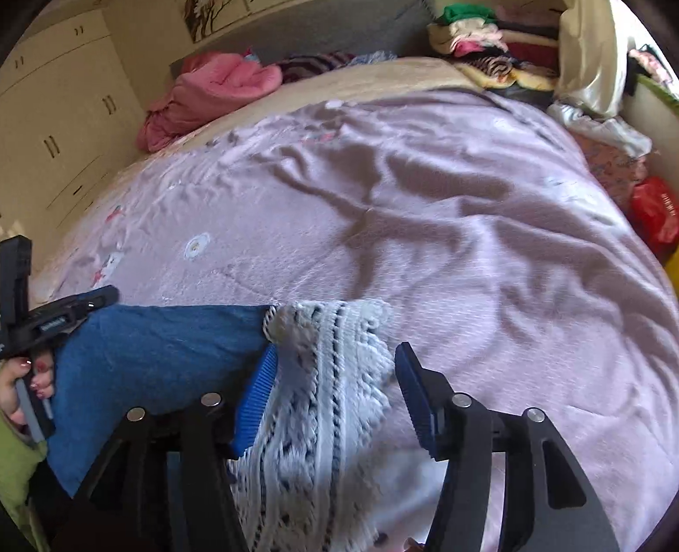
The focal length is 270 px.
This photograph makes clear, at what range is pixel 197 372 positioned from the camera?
12.8 centimetres

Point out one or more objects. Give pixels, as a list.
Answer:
- white lace hem [333, 378]
- red bag [656, 212]

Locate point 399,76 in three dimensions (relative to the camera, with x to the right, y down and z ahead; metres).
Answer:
(0.204, -0.675, 0.701)

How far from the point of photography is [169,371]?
0.434 feet

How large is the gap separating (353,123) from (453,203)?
0.258 m

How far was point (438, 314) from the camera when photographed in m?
0.134

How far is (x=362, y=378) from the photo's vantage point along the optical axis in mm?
107

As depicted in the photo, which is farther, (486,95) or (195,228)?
(486,95)

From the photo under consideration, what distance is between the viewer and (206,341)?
13.8cm

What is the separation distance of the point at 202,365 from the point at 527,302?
19.1cm

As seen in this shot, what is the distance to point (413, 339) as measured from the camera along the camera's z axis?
0.130 meters

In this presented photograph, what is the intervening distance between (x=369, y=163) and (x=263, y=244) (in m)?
0.125

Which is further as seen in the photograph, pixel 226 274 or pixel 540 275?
pixel 226 274

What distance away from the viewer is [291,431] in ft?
0.315

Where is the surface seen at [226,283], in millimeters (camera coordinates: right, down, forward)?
(-92, 6, 202)

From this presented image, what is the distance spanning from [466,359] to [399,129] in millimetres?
299

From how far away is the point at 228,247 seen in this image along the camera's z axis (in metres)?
0.236

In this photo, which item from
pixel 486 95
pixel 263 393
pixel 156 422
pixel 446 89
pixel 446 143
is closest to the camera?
pixel 156 422
